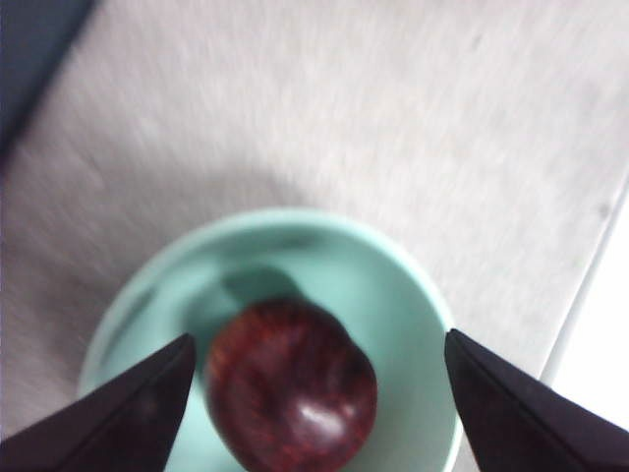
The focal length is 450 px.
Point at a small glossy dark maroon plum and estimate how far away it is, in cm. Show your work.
Pixel: (293, 388)
Edge pixels: (207, 385), (375, 385)
Apparent size = 375 − 207 = 168 px
True size ≈ 6.0 cm
Distance from the camera = focal length × true size / apparent size = 450 × 6.0 / 168 = 16.1 cm
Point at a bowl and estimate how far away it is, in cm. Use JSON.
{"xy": [243, 260], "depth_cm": 18.4}
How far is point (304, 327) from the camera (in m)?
0.157
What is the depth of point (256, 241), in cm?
17.4
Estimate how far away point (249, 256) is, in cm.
18.3
